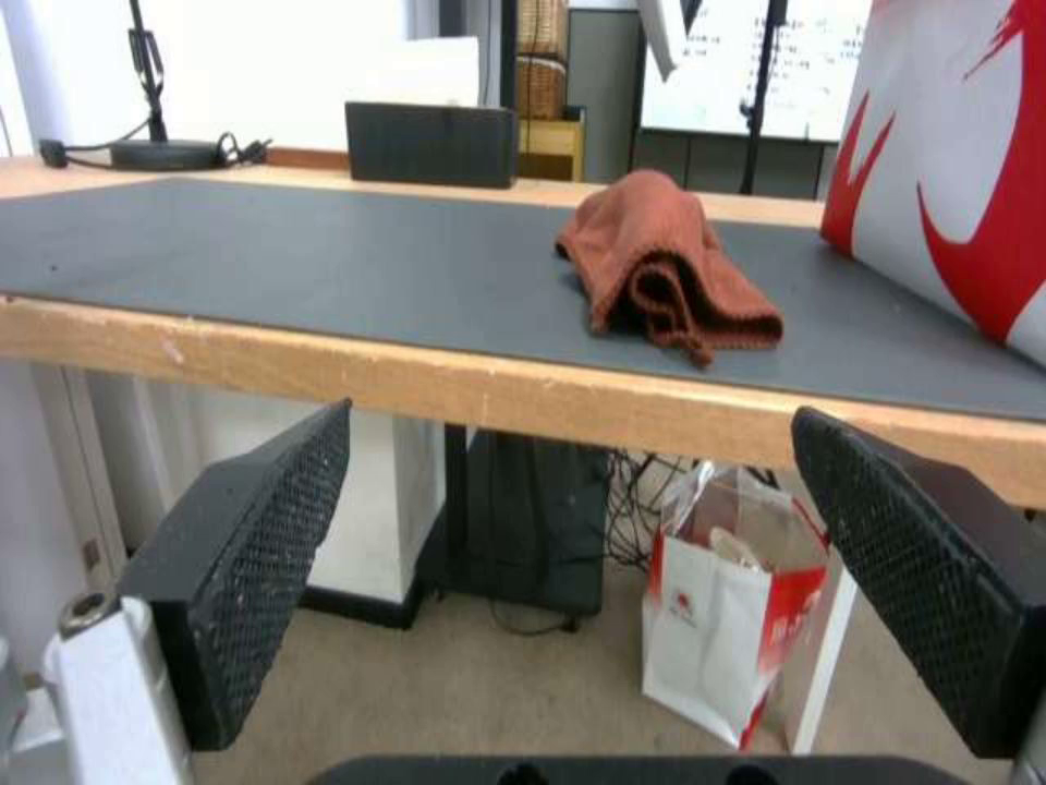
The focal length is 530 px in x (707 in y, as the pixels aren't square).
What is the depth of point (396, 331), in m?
0.26
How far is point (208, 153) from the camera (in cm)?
78.4
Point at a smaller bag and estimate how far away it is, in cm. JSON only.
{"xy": [750, 598], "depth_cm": 90.8}
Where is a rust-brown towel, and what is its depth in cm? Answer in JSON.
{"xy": [641, 243], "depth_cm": 24.3}
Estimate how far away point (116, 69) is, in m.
0.97
